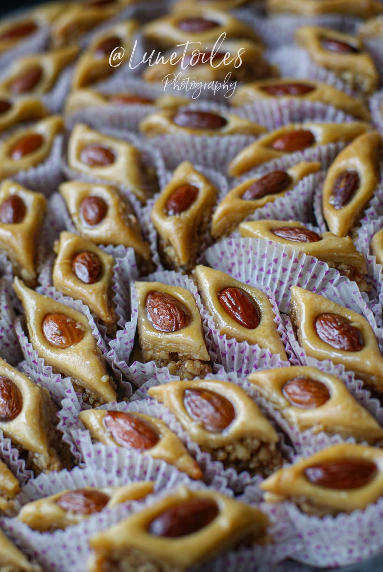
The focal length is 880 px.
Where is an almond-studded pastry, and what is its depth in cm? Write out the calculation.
Position in the image: (299, 93)
Edge pixels: (237, 88), (369, 111)
Size in pixels = sqrt((369 - 237)^2 + (111 - 88)^2) = 134 px
Actual size: about 5.4 cm
Depth = focal length * actual size / size in pixels = 880 * 5.4 / 134 = 35.5 cm
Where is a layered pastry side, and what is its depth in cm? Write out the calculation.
Position in the image: (293, 142)
Edge pixels: (230, 161), (367, 123)
Size in pixels = sqrt((367 - 230)^2 + (161 - 123)^2) = 142 px
Actual size: about 5.4 cm
Depth = focal length * actual size / size in pixels = 880 * 5.4 / 142 = 33.5 cm
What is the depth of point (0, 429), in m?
0.272
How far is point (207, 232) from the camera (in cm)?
32.2
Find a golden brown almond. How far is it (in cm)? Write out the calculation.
Position in the image: (341, 473)
Edge pixels: (305, 475), (376, 471)
Size in pixels = sqrt((376 - 305)^2 + (475 - 471)^2) = 71 px
Actual size: about 2.0 cm
Depth = focal length * actual size / size in pixels = 880 * 2.0 / 71 = 24.8 cm
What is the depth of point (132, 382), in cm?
29.5
